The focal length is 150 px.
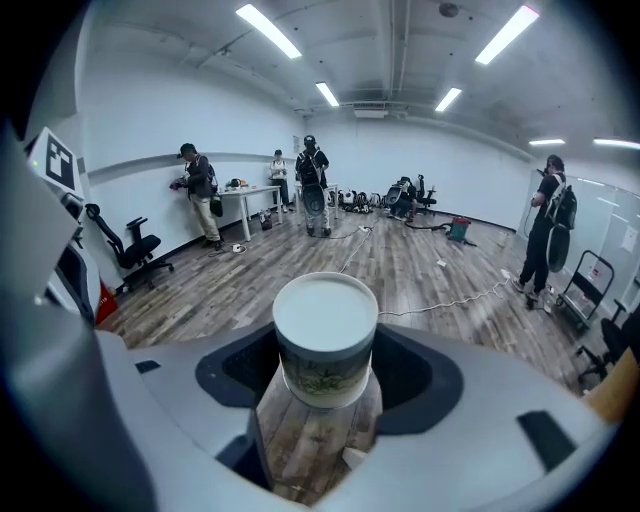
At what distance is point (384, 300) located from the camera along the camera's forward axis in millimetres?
1158

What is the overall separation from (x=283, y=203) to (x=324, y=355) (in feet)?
14.393

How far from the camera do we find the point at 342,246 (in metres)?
2.056

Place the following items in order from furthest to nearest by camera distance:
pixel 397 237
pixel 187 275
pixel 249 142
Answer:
pixel 249 142 > pixel 397 237 > pixel 187 275

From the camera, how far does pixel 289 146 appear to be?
158.37 inches

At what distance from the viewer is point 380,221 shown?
314.5 centimetres

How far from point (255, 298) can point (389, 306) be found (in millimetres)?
1098

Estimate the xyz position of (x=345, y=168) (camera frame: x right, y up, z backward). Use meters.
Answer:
(0.727, 2.756, -4.636)

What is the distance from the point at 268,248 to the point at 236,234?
3.247 feet

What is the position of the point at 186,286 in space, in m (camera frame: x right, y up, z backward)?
(-1.427, -0.368, -1.233)

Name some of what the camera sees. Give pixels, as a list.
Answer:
- office chair (135, 246)
- white paper cup (325, 336)

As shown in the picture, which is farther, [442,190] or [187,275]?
[442,190]

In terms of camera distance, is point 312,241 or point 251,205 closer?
point 312,241

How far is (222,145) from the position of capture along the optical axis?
83.94 inches

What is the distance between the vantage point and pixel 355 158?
440.2cm

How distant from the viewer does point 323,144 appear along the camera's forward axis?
178.72 inches

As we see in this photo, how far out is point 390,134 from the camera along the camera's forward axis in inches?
147.03

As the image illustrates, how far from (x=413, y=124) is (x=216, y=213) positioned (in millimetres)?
5600
